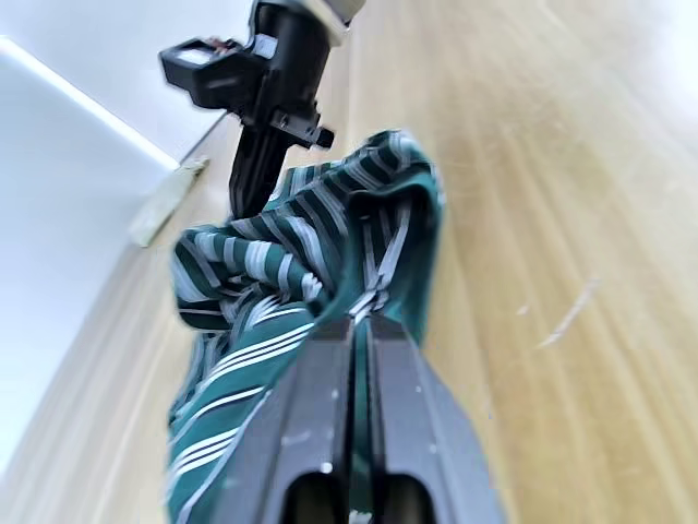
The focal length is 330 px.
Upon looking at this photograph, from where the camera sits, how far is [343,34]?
0.225 metres

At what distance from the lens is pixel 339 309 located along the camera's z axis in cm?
14.7

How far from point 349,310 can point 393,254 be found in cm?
3.1

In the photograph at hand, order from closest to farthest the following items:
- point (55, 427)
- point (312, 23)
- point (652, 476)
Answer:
point (652, 476) < point (312, 23) < point (55, 427)

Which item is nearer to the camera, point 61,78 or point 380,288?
point 380,288

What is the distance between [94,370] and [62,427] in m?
0.078

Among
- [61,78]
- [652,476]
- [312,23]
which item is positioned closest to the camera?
[652,476]

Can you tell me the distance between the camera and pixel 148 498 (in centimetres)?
22.5

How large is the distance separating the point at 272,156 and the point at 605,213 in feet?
0.692

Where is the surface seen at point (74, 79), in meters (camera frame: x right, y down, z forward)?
(-0.628, -0.459, 0.730)

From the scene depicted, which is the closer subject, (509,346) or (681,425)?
(681,425)

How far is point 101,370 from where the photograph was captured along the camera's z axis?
44.8cm

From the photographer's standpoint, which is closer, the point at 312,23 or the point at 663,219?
the point at 663,219

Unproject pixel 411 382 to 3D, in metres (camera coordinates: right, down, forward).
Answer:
(0.012, 0.020, 0.067)

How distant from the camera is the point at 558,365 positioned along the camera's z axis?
10.8 cm

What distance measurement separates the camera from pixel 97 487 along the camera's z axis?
0.284 m

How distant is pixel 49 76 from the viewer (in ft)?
2.368

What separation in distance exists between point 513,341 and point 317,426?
88mm

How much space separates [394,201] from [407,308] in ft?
0.173

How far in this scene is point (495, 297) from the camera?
13.2cm

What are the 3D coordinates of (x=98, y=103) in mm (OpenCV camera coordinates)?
(-600, -424, 770)

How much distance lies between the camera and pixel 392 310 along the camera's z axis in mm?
139
